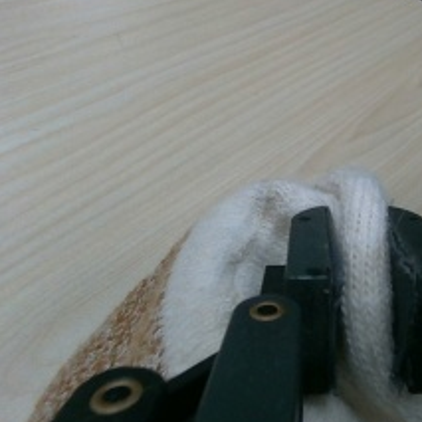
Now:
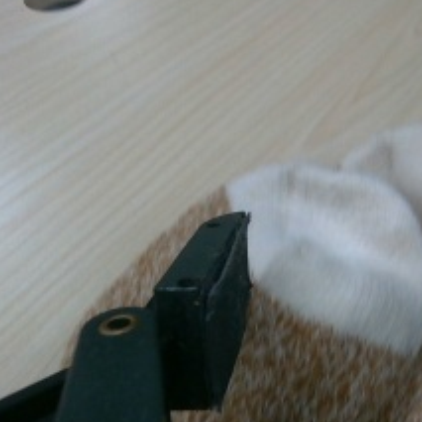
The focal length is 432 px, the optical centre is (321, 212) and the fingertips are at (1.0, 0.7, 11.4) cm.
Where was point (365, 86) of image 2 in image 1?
[367, 124]
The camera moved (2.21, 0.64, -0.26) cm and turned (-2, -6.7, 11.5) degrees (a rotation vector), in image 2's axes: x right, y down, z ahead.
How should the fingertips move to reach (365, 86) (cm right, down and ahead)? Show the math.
Same point in image 1: (367, 124)
Lens distortion: small
Without the rotation = (367, 124) rotated by (2, 6.7, -11.5) degrees = (399, 94)
Shift in x = 399 - 365 = 34 px
Pixels from centre = 399 - 321 = 78 px
Depth = (focal length · move right - pixels from centre · move ahead) / shift = (432 · 2.21 - 78 · (-0.26)) / 34 = (954.72 - (-20.28)) / 34 = 975 / 34 = 28.7 cm
Right of the camera = (x - centre x) · depth / focal length = (365 - 321) · 28.7 / 432 = 2.9 cm
Down from the camera = (y - centre y) · depth / focal length = (86 - 212) · 28.7 / 432 = -8.4 cm
Offset = (right, down, depth) - fingertips = (2.9, -8.4, 28.7) - (1.0, 0.7, 11.4) = (1.9, -9.1, 17.3) cm
Between the fingers? no
